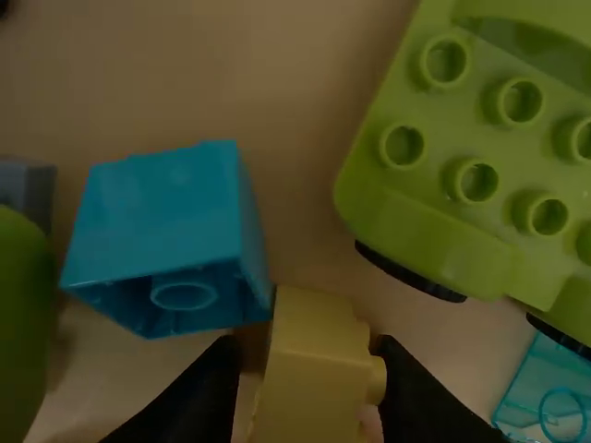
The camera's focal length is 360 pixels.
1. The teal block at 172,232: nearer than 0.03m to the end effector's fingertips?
No
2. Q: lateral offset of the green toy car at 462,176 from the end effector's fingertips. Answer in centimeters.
2.9cm right
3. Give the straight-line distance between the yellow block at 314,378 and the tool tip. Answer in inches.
Roughly 0.9in
